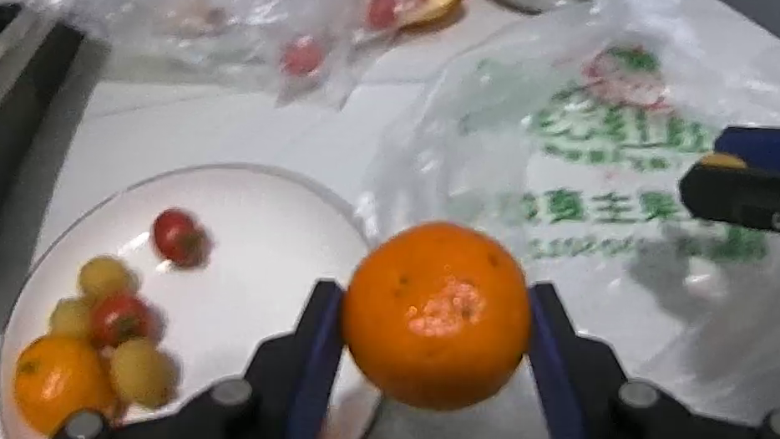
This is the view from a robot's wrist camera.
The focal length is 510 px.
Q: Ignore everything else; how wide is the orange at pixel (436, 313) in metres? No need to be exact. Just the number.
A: 0.04
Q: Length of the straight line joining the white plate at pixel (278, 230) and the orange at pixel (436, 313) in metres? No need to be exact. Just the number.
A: 0.14
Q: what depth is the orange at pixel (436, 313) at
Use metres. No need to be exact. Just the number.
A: 0.10
